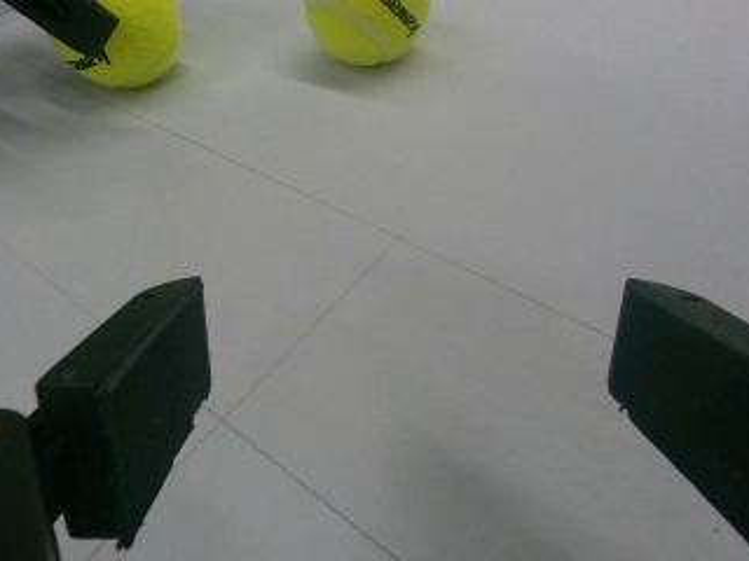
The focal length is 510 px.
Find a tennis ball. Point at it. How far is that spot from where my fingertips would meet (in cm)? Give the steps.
Where the fingertips would meet: at (402, 309), depth ≈ 11.2 cm
Tennis ball: at (368, 29), depth ≈ 25.3 cm
Ahead = object depth - fingertip depth = 25.3 - 11.2 = 14.1 cm
Right of the fingertips ≈ -0.5 cm
Down from the fingertips ≈ -13.2 cm
Straight-line distance = √(ahead² + right² + down²) = √(14.1² + (-0.5)² + (-13.2)²) = 19.3 cm
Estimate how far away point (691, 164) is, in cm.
21.8
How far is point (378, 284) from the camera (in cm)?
18.4
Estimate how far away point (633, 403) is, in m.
0.093
